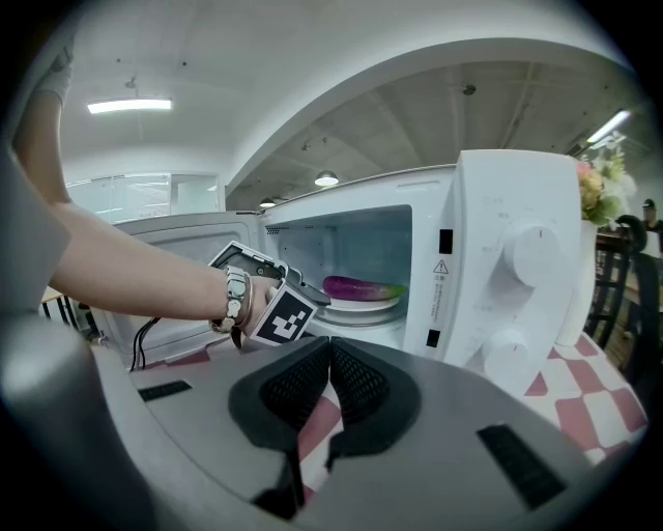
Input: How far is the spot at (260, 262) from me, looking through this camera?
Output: 0.198 m
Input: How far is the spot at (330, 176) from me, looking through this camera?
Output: 2.879 m
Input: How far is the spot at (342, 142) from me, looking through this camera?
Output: 3.020 m
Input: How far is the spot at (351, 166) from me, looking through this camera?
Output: 4.026 m
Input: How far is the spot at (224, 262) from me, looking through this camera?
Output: 0.173 m
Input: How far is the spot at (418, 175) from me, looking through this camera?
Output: 0.127 m
